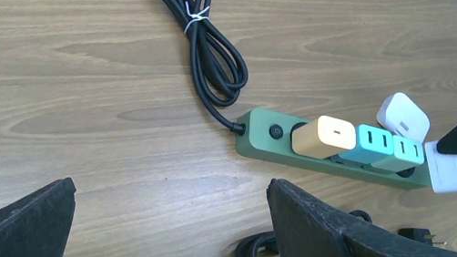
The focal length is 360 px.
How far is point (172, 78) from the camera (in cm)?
37.5
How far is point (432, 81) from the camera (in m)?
0.512
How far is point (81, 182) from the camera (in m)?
0.318
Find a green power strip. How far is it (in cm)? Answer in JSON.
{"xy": [257, 143], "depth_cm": 35.4}
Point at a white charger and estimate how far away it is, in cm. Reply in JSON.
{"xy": [400, 116], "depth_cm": 44.8}
